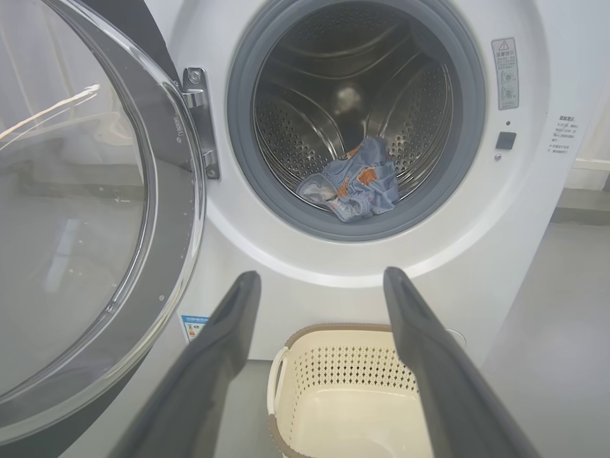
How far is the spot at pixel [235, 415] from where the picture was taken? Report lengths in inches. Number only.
21.5

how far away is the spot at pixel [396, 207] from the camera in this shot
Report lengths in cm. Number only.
49.5

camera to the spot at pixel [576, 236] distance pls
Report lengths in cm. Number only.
114.1

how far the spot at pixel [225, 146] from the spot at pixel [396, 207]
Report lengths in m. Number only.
0.275

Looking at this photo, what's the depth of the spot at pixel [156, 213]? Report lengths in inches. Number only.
13.4

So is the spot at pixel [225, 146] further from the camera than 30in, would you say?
No

